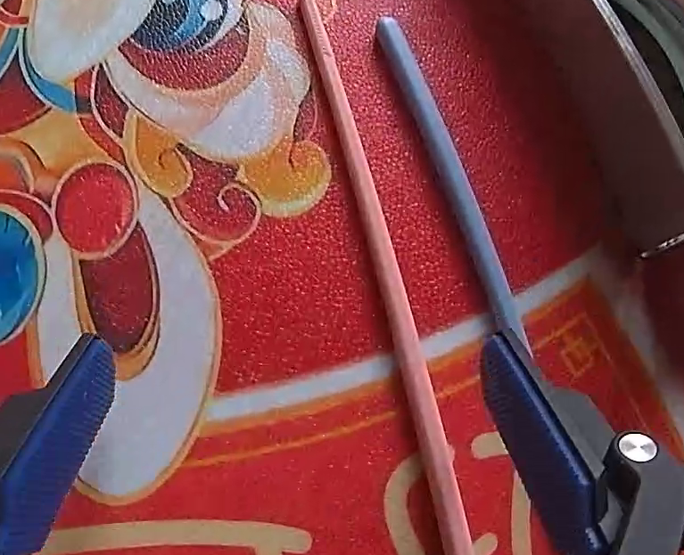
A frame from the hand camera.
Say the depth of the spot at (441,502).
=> 13.8 centimetres
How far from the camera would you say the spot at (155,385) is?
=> 13.3 centimetres
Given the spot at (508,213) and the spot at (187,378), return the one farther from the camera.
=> the spot at (508,213)
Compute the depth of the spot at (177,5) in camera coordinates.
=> 15.7 centimetres
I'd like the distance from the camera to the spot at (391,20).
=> 16.2 centimetres
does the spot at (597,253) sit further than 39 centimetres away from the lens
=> no
